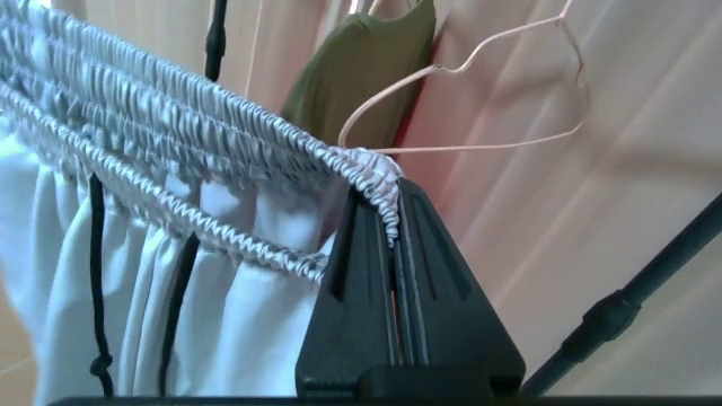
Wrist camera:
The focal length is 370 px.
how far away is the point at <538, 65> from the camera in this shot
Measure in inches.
That's 19.5 inches.

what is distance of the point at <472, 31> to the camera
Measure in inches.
Roughly 20.1 inches.

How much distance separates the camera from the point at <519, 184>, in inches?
Close to 22.5 inches.

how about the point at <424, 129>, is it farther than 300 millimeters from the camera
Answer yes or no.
yes

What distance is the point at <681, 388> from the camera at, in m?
Roughly 0.576 meters.

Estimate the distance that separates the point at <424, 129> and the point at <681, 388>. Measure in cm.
58.4 centimeters

